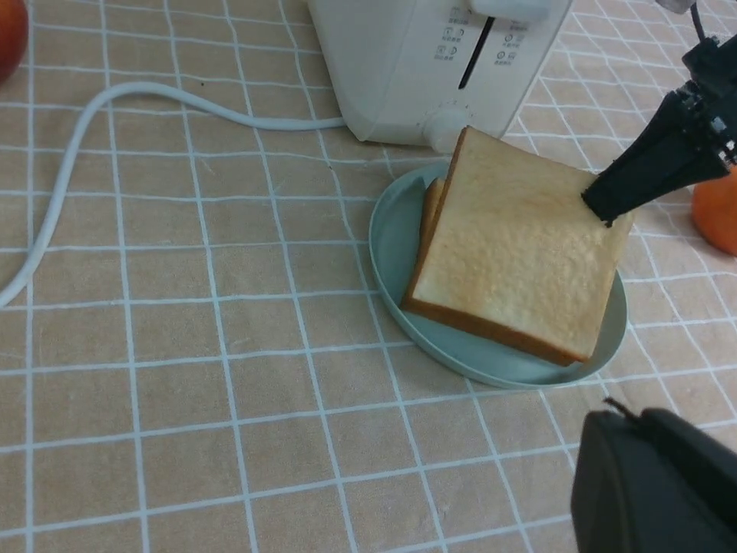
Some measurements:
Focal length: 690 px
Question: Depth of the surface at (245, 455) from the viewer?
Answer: Looks like 13.8 inches.

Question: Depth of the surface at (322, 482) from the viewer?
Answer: Looks like 14.0 inches.

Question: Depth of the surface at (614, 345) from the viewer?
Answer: Looks like 18.0 inches.

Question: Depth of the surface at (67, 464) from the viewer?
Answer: Looks like 12.4 inches.

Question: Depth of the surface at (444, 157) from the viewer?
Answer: Looks like 21.7 inches.

